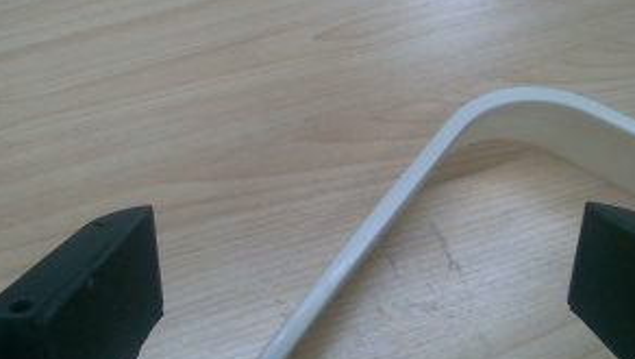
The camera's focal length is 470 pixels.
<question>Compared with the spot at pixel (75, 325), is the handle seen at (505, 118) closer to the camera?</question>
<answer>no</answer>
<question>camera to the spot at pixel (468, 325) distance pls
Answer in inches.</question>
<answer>Its depth is about 6.3 in.</answer>
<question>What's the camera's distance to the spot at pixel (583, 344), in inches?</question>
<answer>It's roughly 6.1 in from the lens.</answer>
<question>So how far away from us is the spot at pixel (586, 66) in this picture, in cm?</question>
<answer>I'd say 21.8 cm.</answer>
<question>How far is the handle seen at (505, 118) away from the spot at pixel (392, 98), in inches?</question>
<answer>Estimated: 2.0 in.</answer>
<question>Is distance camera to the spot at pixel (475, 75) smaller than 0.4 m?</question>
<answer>yes</answer>
